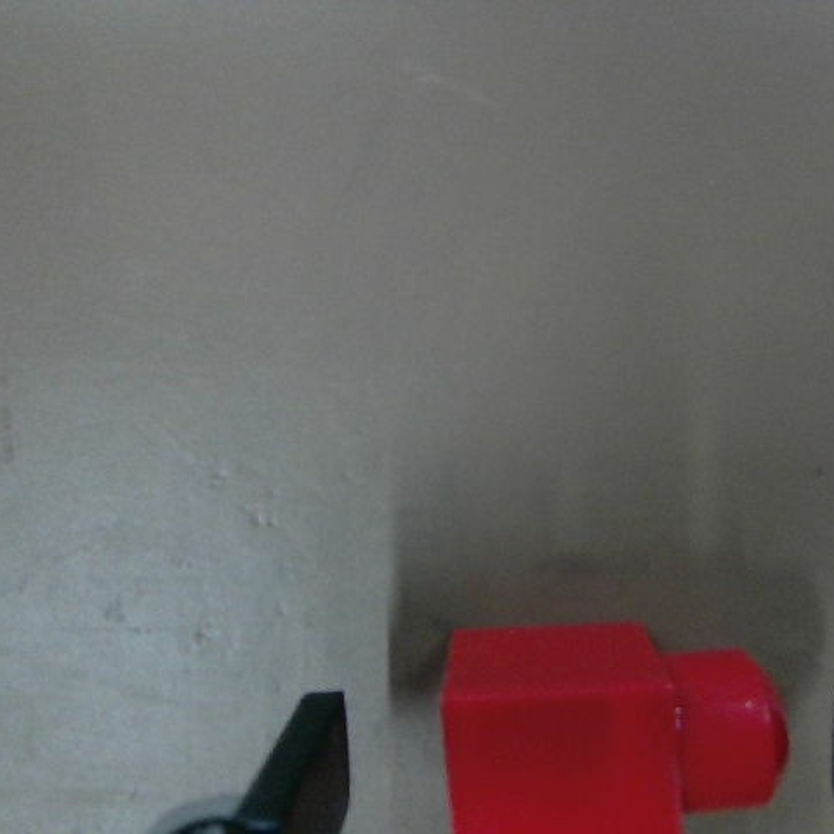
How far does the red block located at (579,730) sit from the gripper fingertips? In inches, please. 1.4 inches
